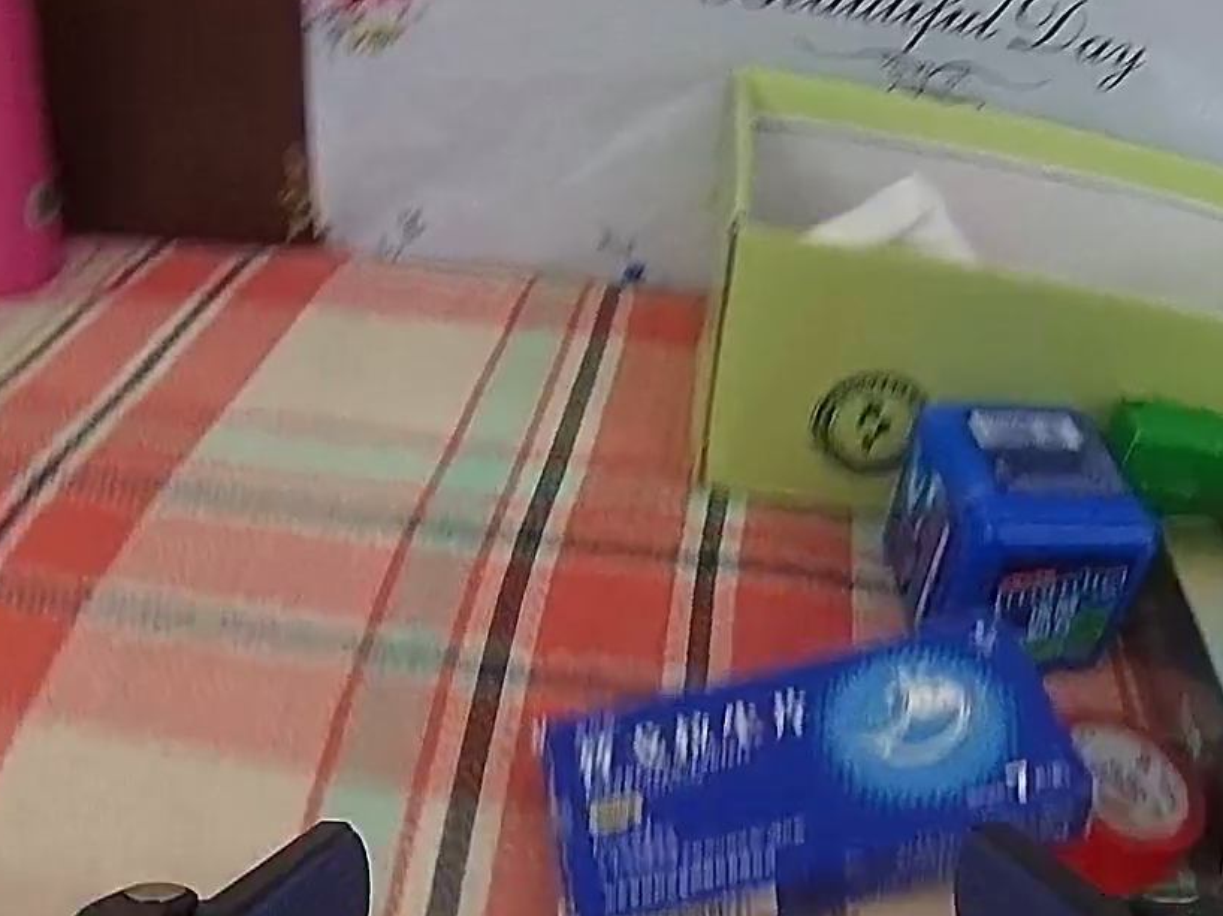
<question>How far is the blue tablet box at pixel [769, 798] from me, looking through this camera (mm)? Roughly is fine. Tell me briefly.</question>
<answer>Around 224 millimetres.</answer>
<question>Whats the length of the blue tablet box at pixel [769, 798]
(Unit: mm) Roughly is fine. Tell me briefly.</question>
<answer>close to 108 millimetres</answer>
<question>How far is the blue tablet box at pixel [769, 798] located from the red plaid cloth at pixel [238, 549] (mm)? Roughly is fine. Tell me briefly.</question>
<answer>Around 167 millimetres, point to point.</answer>
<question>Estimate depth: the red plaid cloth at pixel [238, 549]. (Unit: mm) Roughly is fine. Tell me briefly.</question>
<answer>Close to 297 millimetres.</answer>
